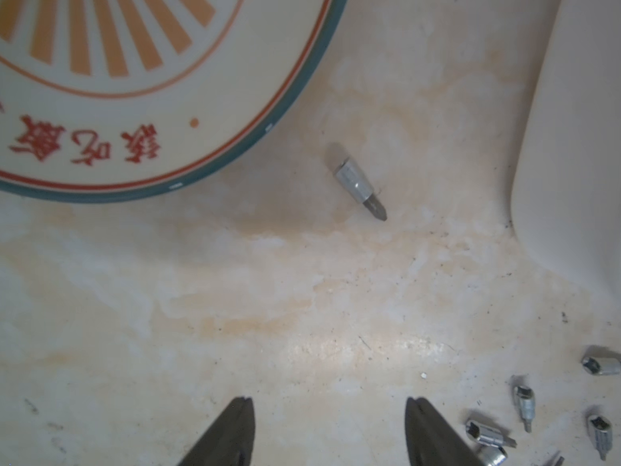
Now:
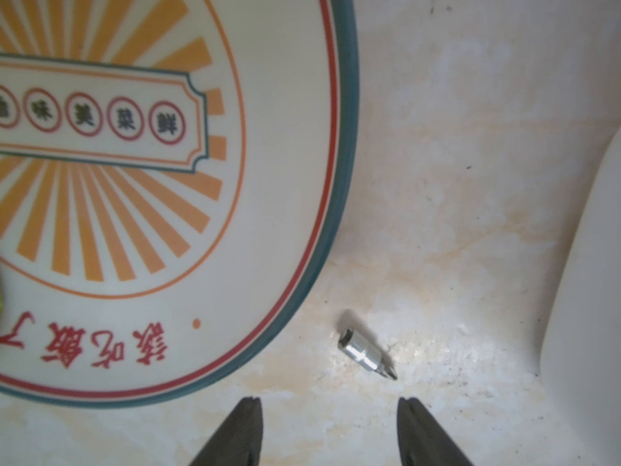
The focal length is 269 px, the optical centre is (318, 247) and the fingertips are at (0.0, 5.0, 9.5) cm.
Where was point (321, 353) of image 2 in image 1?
[315, 192]
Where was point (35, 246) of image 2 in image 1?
[11, 24]
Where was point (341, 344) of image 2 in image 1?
[335, 172]
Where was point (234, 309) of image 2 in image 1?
[236, 107]
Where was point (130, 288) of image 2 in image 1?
[122, 87]
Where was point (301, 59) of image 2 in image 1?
out of view
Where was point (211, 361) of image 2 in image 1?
[203, 156]
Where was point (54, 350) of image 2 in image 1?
[27, 142]
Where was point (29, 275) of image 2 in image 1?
[0, 58]
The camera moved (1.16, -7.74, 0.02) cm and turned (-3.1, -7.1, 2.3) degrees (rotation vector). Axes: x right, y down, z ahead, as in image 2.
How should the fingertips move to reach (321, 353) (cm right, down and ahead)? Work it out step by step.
Same point in image 1: (315, 192)
Lens distortion: small
Without the rotation = (315, 192) rotated by (3.1, 7.1, -2.3) degrees = (346, 176)
Shift in y = 176 - 353 = -177 px
Pixels from centre = 176 - 247 = -71 px
Depth = (focal length × move down - pixels from centre × move ahead) / shift = (269 × (-7.74) - (-71) × 0.02) / (-177) = (-2082.06 - (-1.42)) / (-177) = -2080.64 / (-177) = 11.8 cm
Right of the camera ≈ 0.1 cm
Down from the camera ≈ 4.3 cm
Offset = (right, down, depth) - fingertips = (0.1, 4.3, 11.8) - (0.0, 5.0, 9.5) = (0.1, -0.7, 2.3) cm
Between the fingers? no
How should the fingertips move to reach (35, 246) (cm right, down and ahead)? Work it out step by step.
Same point in image 1: (11, 24)
Lens distortion: small
Without the rotation = (11, 24) rotated by (3.1, 7.1, -2.3) degrees = (60, 39)
Shift in y = 39 - 246 = -207 px
Pixels from centre = 39 - 247 = -208 px
Depth = (focal length × move down - pixels from centre × move ahead) / shift = (269 × (-7.74) - (-208) × 0.02) / (-207) = (-2082.06 - (-4.16)) / (-207) = -2077.9 / (-207) = 10.0 cm
Right of the camera = (x - centre x) × depth / focal length = (35 - 318) × 10.0 / 269 = -10.5 cm
Down from the camera = (y - centre y) × depth / focal length = (246 - 247) × 10.0 / 269 = 0.0 cm
Offset = (right, down, depth) - fingertips = (-10.5, 0.0, 10.0) - (0.0, 5.0, 9.5) = (-10.5, -5.0, 0.5) cm
Between the fingers? no
